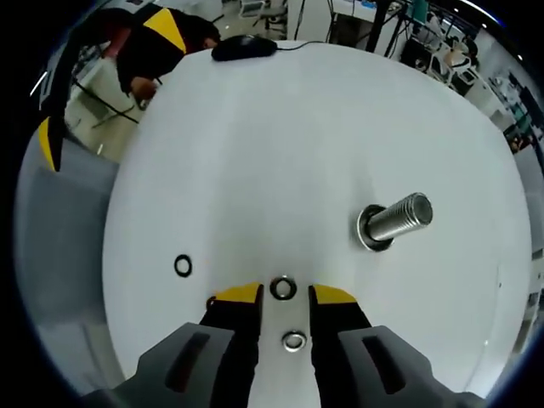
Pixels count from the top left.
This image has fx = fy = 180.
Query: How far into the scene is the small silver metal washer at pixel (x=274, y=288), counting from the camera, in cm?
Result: 12.1
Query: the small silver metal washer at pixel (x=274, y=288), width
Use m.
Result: 0.020
